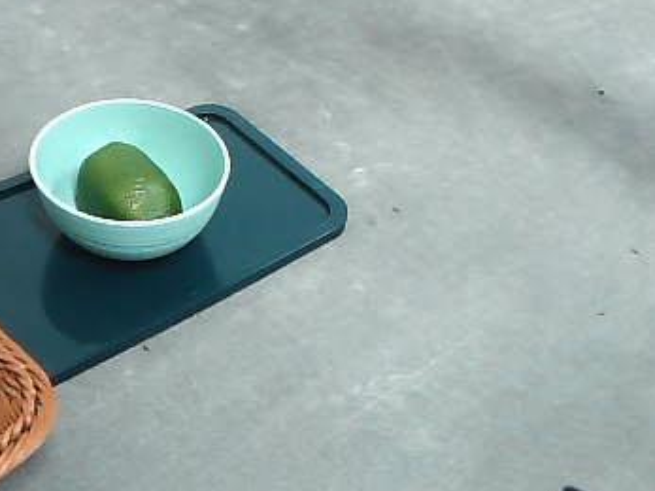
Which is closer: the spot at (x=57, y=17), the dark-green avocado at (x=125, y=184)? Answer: the dark-green avocado at (x=125, y=184)
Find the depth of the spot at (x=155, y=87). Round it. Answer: 68 cm
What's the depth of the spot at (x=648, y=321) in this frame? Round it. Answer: 57 cm
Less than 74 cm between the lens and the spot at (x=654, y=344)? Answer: yes
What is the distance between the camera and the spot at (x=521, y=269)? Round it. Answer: 59 cm
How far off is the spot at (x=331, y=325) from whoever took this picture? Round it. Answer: 53 cm
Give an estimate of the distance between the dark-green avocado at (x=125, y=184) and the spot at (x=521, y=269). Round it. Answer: 27 cm
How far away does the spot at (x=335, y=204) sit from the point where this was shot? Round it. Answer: 60 cm
